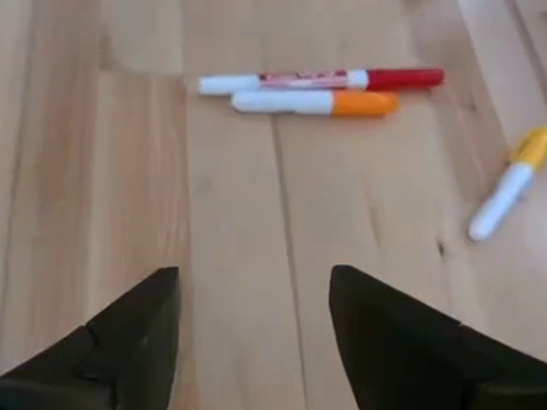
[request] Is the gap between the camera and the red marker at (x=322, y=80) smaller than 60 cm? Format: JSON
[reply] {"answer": true}
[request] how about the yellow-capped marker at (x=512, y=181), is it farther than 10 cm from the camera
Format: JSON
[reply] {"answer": true}
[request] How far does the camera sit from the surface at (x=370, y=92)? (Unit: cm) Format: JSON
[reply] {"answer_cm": 25.4}
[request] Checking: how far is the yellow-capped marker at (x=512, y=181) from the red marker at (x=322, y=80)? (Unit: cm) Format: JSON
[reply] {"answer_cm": 10.9}
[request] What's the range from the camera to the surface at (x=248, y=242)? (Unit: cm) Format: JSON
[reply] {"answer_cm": 21.2}
